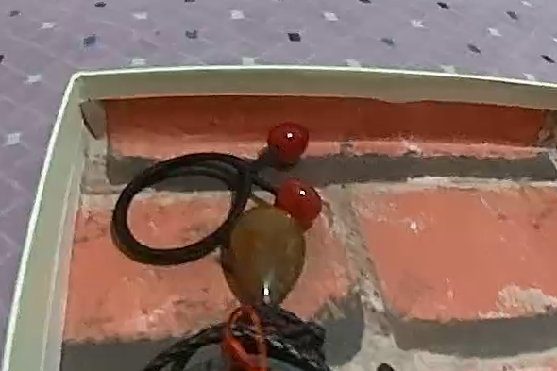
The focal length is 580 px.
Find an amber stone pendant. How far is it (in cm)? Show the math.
Position in the image: (263, 253)
Edge pixels: (227, 241), (300, 272)
Size in the image = sqrt((300 - 227)^2 + (272 - 241)^2) = 79 px
Physical size: about 2.5 cm
Distance = focal length * physical size / size in the image = 580 * 2.5 / 79 = 18.4 cm
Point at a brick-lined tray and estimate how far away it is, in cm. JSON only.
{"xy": [452, 244], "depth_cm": 19.9}
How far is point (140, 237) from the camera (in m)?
0.19
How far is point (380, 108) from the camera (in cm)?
22.3
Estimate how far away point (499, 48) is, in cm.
30.2
